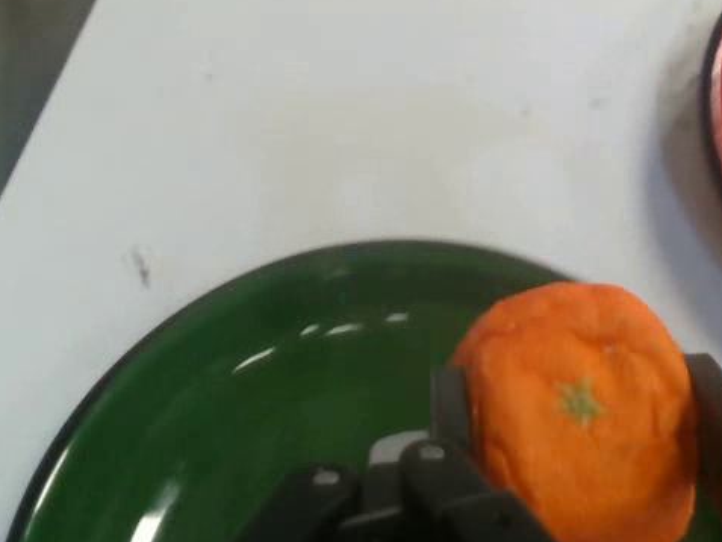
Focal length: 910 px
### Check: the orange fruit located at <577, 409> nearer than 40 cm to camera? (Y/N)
Y

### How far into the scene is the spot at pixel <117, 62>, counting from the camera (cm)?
Roughly 38.6 cm

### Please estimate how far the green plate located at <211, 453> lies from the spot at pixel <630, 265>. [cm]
Roughly 16.3 cm

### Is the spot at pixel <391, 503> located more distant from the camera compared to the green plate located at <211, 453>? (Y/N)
N

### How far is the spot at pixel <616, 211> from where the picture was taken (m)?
Roughly 0.345 m

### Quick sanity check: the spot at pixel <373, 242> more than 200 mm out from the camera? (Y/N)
Y

